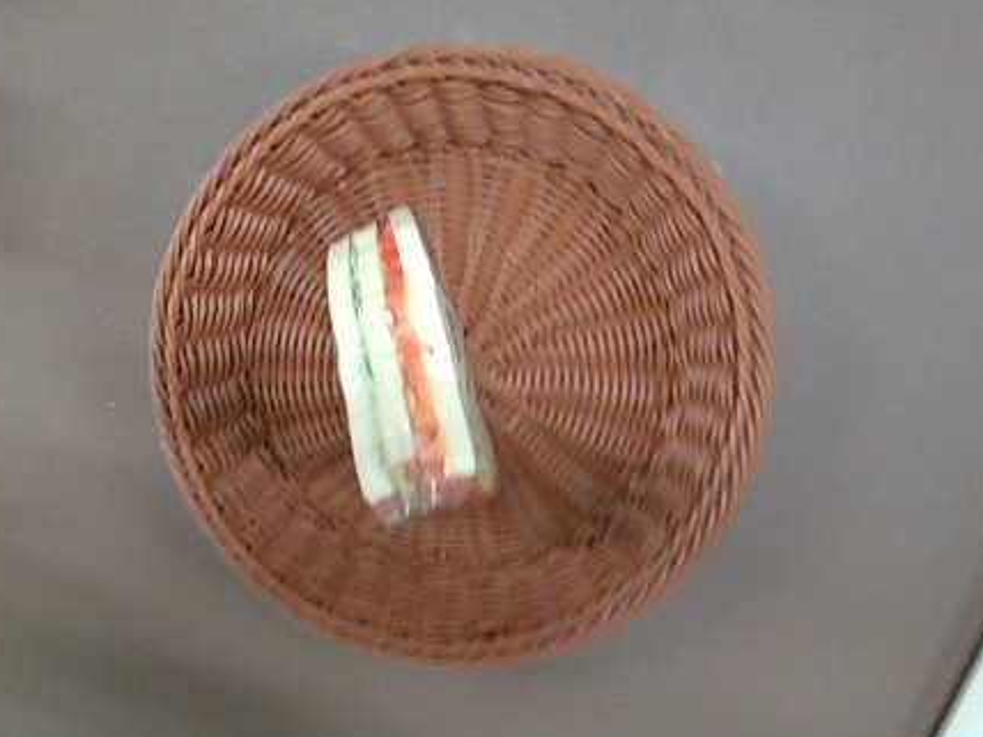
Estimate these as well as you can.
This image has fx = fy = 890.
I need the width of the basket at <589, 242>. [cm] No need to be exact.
29 centimeters, roughly.
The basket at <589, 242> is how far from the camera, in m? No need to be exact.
Depth: 0.44 meters.
